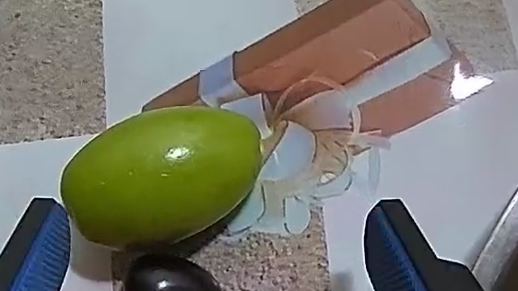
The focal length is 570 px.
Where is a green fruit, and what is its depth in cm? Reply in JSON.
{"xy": [166, 172], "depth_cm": 14.1}
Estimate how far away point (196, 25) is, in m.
0.188
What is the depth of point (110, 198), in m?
0.142
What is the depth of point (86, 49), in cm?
19.6
